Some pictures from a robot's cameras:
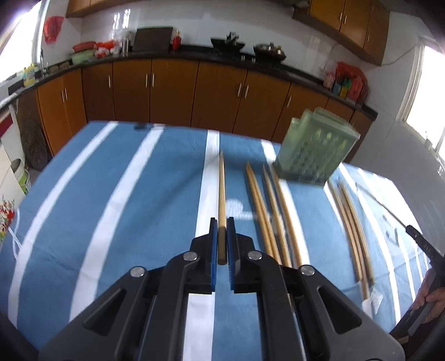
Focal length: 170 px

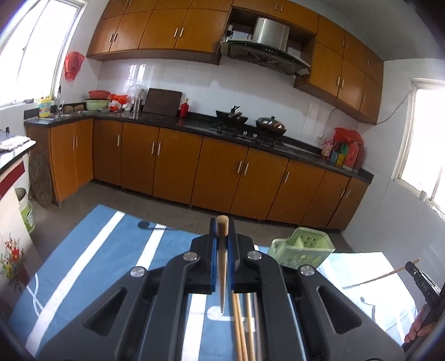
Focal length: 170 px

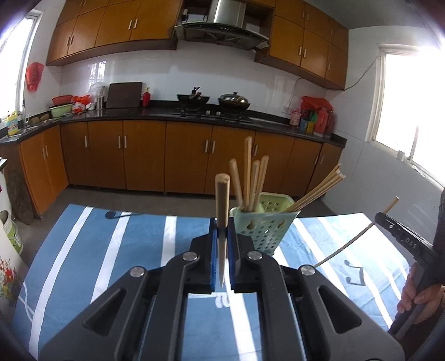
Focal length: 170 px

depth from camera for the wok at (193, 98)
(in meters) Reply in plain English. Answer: 1.335 metres.
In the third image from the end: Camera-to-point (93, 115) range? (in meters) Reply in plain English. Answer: Roughly 1.276 metres from the viewpoint.
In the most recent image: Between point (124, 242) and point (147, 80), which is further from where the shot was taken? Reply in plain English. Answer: Point (147, 80) is further.
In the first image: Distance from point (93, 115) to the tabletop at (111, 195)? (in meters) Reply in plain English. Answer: Just about 1.705 metres.
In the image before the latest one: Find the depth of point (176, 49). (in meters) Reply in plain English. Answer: It's roughly 1.212 metres from the lens.
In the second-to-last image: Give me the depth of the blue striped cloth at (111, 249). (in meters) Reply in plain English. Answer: Close to 0.315 metres.
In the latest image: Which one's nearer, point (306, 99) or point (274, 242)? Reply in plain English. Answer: Looks like point (274, 242).
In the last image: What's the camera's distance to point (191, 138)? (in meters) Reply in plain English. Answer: Approximately 1.371 metres.
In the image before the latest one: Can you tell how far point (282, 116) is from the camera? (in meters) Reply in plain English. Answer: I'd estimate 1.804 metres.
